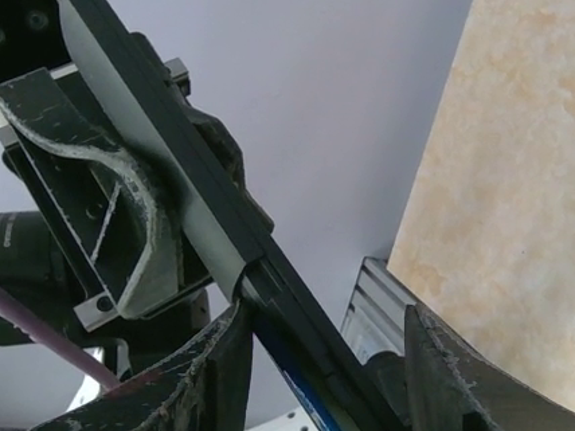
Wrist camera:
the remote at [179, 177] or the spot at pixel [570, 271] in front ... The remote at [179, 177].
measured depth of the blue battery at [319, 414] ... 0.13 m.
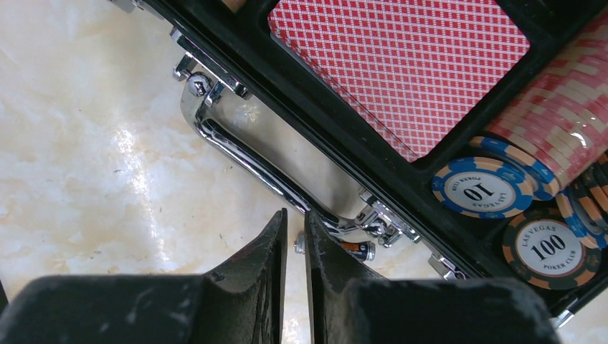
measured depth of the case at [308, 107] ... 0.11 m.
